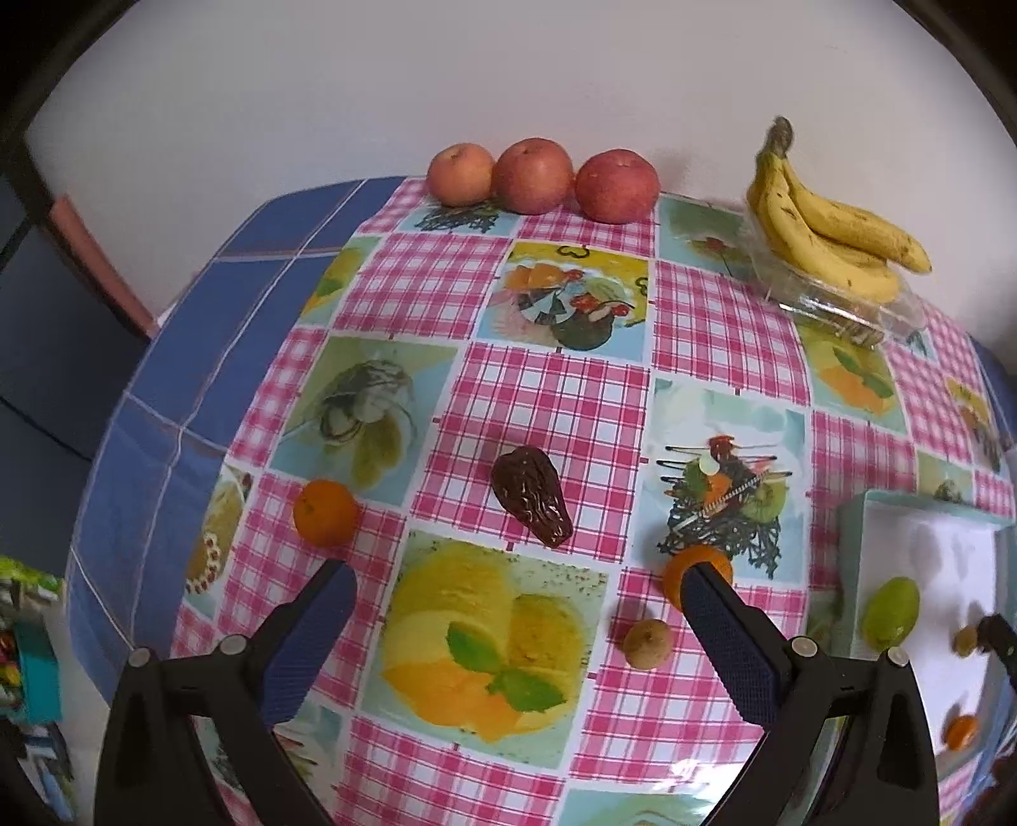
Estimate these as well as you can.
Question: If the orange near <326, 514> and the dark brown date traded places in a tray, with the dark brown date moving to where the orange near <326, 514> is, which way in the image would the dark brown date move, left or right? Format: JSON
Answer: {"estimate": "left"}

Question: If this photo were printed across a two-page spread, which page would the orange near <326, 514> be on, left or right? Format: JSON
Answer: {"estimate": "left"}

